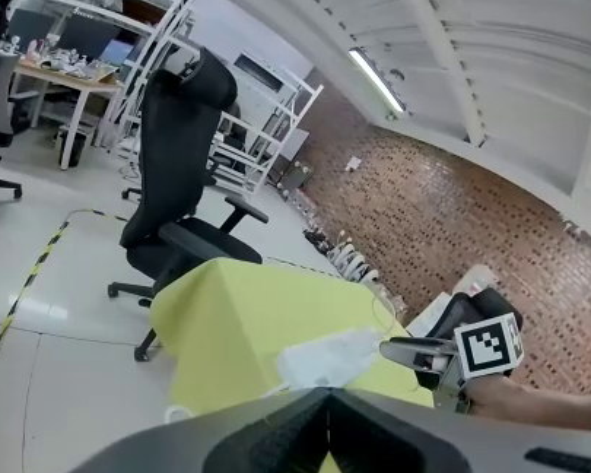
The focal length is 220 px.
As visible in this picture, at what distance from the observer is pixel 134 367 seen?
710 mm

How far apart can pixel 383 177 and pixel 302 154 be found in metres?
2.70

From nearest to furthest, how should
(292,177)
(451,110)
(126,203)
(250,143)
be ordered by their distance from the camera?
(126,203) → (451,110) → (250,143) → (292,177)

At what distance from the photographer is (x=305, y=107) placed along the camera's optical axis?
9.521 ft

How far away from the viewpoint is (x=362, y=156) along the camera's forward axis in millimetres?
4000

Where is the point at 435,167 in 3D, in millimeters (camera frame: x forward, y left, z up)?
(2830, -1970, 1083)

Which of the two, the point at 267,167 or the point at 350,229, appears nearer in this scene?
the point at 267,167

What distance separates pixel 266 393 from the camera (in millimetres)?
235

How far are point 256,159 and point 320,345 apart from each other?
11.280 ft

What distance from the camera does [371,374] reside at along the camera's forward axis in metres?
0.36

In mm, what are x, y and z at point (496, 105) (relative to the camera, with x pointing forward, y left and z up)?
(1780, -2146, 1614)

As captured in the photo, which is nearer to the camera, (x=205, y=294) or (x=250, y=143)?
(x=205, y=294)

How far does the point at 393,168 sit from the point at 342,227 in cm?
129.0

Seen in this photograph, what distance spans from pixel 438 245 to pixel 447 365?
8.954ft

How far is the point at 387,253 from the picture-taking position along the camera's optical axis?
116.72 inches

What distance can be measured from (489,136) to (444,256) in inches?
72.19

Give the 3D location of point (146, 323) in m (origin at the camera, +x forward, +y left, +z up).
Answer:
(0.916, 0.727, -0.381)

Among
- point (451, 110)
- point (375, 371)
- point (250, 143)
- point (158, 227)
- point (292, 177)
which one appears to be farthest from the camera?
point (292, 177)

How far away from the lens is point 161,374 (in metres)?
0.75

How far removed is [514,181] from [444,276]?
4.904 feet

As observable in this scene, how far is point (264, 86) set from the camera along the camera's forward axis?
3.79 m

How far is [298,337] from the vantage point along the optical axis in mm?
355

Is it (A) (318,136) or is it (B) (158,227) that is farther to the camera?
(A) (318,136)
